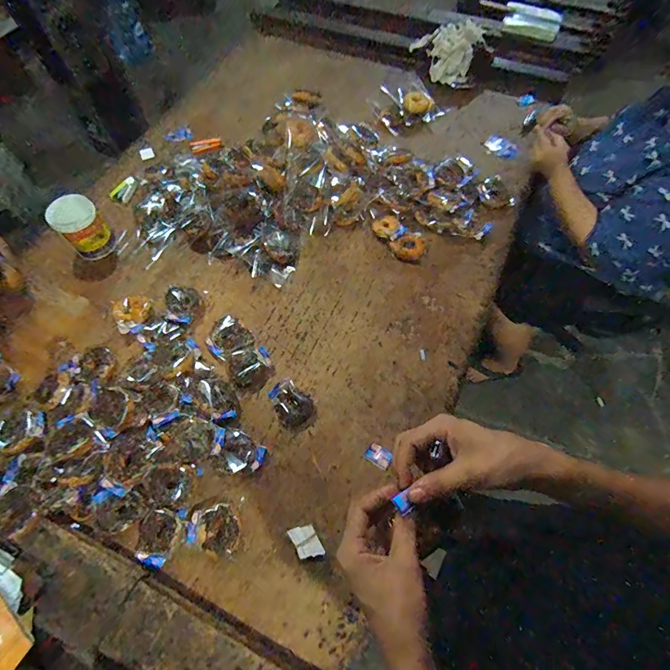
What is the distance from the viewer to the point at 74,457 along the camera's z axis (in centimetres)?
73.6

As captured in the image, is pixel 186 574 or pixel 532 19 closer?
pixel 186 574

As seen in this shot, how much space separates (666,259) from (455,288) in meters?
0.51

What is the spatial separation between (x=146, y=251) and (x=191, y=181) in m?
0.23

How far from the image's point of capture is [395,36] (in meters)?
1.40

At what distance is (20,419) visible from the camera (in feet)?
2.70

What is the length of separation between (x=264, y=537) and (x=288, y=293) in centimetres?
55.1

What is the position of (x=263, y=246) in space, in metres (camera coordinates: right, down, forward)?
(-0.183, -0.225, 0.966)

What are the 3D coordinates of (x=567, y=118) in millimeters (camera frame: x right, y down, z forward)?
(612, -569, 997)

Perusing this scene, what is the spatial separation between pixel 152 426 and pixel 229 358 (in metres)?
0.21

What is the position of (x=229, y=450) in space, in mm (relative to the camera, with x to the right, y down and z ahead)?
(-216, 237, 774)

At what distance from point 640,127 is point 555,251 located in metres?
0.35

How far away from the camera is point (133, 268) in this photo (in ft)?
3.26

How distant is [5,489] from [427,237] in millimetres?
1075

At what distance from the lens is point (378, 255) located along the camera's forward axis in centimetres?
100.8

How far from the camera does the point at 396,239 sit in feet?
3.31

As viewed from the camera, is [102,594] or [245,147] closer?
[102,594]

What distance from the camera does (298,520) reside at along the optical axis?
2.466 feet

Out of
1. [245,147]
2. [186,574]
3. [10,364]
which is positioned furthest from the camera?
[245,147]

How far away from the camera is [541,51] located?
4.452 ft

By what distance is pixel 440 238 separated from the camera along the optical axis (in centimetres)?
102.6

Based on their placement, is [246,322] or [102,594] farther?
[246,322]

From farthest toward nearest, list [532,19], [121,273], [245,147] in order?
[532,19]
[245,147]
[121,273]
